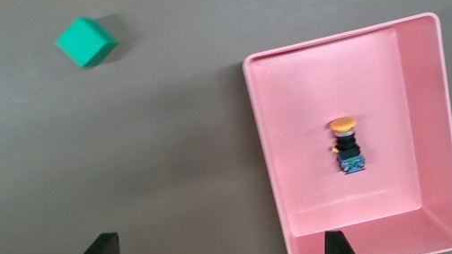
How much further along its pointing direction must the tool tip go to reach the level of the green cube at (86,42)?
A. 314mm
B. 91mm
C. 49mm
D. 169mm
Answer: A. 314mm
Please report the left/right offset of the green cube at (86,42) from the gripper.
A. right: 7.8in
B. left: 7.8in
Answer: B. left: 7.8in
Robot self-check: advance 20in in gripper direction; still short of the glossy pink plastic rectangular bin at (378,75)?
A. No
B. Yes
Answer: A. No
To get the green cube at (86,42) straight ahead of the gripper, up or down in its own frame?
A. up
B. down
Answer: A. up
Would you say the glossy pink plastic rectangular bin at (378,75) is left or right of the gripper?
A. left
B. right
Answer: B. right
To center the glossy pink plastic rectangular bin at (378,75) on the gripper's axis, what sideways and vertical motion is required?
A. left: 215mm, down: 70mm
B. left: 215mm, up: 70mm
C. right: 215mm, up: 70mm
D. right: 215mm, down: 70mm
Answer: C. right: 215mm, up: 70mm
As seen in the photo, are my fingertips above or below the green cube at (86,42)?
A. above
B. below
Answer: B. below
